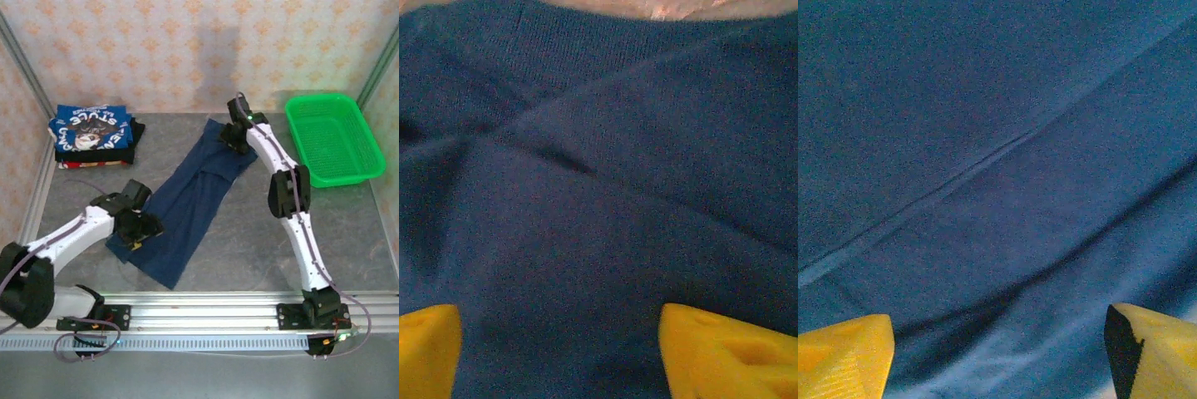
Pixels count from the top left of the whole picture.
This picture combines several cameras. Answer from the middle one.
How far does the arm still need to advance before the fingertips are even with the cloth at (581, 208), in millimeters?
15 mm
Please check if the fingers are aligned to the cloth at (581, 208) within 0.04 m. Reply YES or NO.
YES
